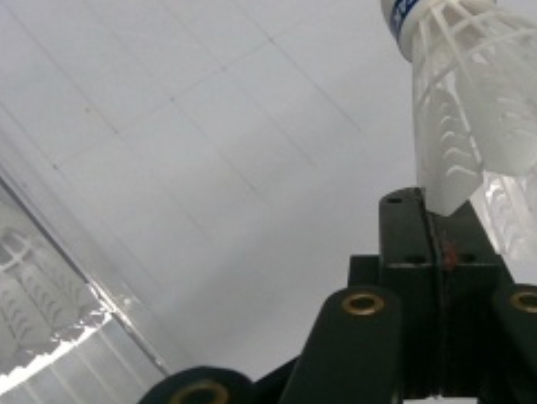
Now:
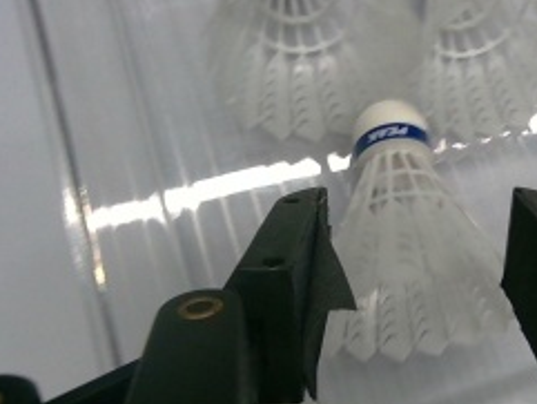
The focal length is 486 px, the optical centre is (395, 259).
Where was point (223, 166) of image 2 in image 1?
out of view
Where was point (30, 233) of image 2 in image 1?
out of view
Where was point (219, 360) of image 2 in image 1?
on the gripper
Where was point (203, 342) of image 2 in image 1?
on the gripper
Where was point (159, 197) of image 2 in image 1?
out of view
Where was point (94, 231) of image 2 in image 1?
out of view
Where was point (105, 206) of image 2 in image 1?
out of view
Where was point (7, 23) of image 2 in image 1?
out of view
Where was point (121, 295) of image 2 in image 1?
out of view
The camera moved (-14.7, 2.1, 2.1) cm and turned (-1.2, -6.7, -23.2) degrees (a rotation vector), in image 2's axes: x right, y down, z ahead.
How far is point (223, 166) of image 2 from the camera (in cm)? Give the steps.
Match in image 1: out of view, so can't triangulate
Depth ≈ 16.9 cm
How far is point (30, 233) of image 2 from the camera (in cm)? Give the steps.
Match in image 1: out of view, so can't triangulate
Depth ≈ 15.4 cm
